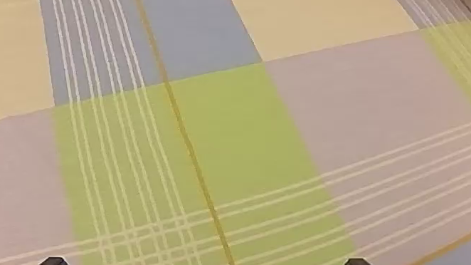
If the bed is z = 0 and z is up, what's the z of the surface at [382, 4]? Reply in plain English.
Its height is 0.0 inches.
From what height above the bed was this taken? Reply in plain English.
It's 10.5 inches up.
